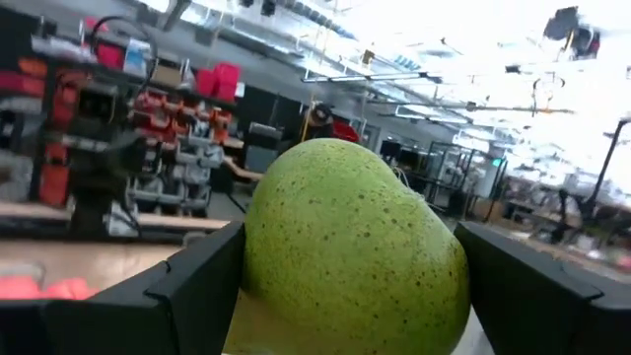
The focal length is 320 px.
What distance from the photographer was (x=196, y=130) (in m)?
2.129

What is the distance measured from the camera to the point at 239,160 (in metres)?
2.412

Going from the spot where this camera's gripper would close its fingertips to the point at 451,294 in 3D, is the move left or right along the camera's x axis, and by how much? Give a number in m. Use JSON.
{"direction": "right", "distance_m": 0.022}

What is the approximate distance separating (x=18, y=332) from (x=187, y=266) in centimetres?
3.6

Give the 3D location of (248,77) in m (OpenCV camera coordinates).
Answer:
(-1.049, -1.571, 4.890)

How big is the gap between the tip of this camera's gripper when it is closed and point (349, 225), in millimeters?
30

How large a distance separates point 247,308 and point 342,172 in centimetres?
4.6

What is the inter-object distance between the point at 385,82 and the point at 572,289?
18.143 feet

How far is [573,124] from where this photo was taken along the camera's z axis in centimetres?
430.1

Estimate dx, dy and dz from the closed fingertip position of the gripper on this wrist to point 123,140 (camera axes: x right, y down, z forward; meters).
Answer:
(-0.270, -0.071, 0.316)

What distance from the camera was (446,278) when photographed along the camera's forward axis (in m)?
0.079

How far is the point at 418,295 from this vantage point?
7.5cm

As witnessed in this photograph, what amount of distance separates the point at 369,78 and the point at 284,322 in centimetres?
549.1

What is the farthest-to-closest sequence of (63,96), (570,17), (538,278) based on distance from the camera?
(570,17), (63,96), (538,278)

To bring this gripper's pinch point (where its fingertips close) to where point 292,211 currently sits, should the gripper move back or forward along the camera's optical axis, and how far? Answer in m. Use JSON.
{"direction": "back", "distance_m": 0.024}

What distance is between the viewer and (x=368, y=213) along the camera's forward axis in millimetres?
82

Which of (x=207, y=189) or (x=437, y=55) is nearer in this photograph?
(x=207, y=189)

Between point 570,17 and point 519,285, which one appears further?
point 570,17

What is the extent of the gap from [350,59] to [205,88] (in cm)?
351.4

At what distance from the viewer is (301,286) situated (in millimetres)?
78

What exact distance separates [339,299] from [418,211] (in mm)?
32

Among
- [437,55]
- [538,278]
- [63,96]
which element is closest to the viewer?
[538,278]

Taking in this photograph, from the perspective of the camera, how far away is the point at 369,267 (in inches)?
3.00

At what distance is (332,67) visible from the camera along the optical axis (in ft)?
17.057

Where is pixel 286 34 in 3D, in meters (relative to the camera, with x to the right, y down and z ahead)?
(-0.470, -2.210, 4.825)

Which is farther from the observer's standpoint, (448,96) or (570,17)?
(448,96)

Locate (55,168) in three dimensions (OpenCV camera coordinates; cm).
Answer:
(-177.5, -8.1, 214.6)
